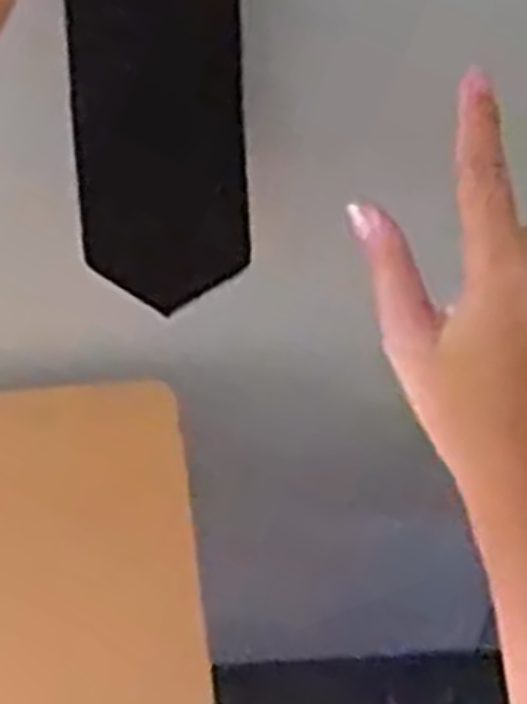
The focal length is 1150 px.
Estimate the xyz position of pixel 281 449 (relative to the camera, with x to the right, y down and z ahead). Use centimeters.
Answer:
(1.4, 8.0, 100.1)

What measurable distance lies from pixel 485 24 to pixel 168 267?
19.0 centimetres

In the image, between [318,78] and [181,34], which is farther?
[318,78]

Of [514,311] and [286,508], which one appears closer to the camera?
[514,311]

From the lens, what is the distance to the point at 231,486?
1005 mm

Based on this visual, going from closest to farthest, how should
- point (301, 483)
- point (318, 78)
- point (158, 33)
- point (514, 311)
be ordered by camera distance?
point (514, 311) < point (158, 33) < point (318, 78) < point (301, 483)

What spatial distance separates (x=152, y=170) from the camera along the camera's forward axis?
500 millimetres

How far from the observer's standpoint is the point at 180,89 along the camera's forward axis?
46.7 centimetres

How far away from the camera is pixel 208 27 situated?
1.451 feet

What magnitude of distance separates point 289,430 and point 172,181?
513 millimetres

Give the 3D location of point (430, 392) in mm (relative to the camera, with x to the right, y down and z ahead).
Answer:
(55, 12, 398)

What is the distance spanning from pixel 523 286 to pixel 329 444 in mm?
634

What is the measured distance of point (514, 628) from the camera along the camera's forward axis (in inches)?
14.91

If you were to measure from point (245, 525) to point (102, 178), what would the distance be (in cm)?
56.6

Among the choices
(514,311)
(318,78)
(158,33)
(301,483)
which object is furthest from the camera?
(301,483)

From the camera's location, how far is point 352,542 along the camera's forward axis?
3.439 feet

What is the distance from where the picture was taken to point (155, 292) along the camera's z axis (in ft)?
1.82

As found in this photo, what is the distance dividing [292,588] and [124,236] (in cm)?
59.5

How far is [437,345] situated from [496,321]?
0.02 metres

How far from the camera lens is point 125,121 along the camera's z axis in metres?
0.48

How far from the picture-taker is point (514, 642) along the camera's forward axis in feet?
1.24

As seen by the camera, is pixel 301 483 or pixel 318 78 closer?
pixel 318 78

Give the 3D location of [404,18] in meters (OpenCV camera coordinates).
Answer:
(0.069, -0.162, 0.555)
